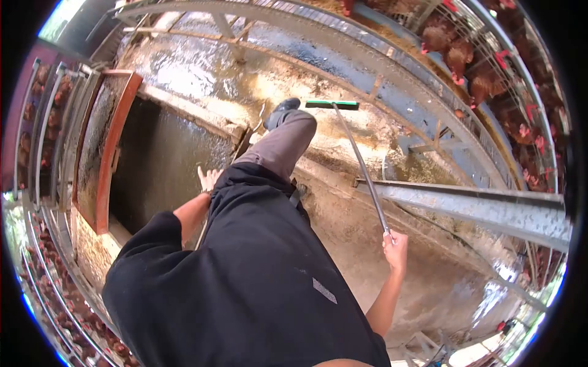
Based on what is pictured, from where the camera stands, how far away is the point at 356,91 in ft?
3.240

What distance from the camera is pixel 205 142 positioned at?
1.401 m

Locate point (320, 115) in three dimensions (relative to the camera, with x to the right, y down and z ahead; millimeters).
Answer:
(243, -481, 1384)

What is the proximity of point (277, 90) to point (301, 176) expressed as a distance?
0.711m

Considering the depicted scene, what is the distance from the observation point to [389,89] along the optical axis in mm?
1303

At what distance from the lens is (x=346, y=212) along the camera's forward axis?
139.6 centimetres

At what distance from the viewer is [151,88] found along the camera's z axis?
1.198m

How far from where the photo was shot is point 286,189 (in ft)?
1.567

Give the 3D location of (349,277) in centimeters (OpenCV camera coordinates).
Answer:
(52.6, 87.1, 141.7)

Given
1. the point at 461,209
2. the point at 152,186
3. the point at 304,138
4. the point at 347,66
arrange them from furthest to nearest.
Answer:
the point at 152,186 → the point at 347,66 → the point at 304,138 → the point at 461,209

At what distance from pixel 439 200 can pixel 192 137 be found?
5.394 feet

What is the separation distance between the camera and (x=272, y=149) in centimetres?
51.5

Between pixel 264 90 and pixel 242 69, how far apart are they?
30.2 cm

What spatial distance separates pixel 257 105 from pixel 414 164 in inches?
54.68

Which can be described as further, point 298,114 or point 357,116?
point 357,116

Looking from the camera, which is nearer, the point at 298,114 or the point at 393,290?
the point at 393,290

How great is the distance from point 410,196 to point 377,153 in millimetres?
928

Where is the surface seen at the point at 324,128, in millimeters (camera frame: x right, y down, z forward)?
(271, -380, 1392)

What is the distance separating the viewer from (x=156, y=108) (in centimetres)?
141.8

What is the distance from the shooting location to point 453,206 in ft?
1.068

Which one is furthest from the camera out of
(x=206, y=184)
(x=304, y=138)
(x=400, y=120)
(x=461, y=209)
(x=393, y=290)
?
(x=400, y=120)

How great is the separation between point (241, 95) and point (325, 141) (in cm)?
76.2

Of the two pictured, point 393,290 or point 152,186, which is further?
point 152,186
